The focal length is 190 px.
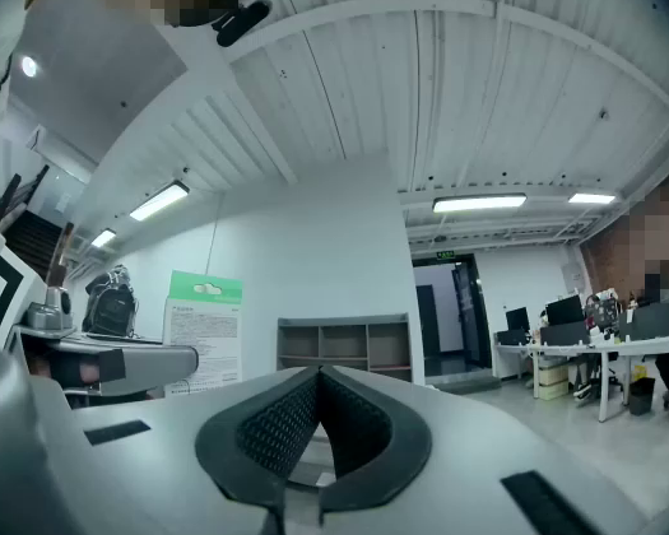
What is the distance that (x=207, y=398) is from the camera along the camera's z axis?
6.0 cm

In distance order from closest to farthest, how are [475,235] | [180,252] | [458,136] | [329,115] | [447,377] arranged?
1. [329,115]
2. [458,136]
3. [180,252]
4. [447,377]
5. [475,235]

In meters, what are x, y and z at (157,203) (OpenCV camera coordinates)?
(-1.893, -0.701, 1.553)

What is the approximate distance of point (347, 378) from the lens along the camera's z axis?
0.295ft

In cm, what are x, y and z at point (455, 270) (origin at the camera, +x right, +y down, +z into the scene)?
(285.5, 7.1, 414.7)

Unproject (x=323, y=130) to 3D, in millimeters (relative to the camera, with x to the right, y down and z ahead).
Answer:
(-91, -1206, 1485)

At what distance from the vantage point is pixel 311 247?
1520 millimetres

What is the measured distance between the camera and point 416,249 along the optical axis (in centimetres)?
344.9

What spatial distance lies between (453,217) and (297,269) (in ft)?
8.26

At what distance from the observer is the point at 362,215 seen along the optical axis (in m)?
1.51

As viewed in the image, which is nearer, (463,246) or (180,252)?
(180,252)

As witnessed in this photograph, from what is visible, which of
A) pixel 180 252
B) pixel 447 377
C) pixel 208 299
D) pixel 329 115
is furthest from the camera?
pixel 447 377

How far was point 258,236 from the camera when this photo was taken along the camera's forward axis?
5.549 ft

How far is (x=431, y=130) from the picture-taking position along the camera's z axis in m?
1.47

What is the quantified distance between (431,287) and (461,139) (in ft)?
11.80

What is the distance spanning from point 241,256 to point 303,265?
2.131ft

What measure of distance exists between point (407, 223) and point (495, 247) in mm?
2350

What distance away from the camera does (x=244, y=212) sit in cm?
184.7

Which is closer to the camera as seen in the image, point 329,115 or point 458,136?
point 329,115

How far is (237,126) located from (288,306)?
158.4 centimetres

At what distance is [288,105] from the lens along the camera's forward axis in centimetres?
123.3

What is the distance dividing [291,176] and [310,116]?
0.57 m

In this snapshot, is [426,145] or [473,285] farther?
[473,285]
